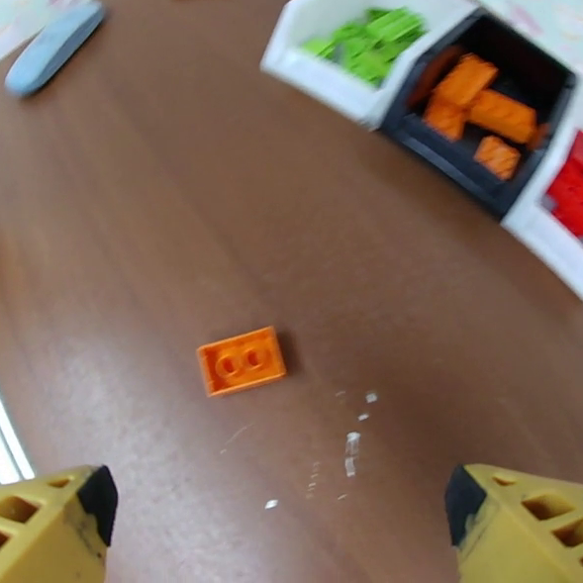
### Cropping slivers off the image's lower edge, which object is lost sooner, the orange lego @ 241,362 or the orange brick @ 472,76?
the orange lego

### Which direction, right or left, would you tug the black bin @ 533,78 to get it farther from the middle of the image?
right

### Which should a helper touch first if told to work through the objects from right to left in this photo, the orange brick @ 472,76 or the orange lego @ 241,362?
the orange brick

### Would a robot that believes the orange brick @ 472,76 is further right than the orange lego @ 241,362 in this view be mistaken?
no

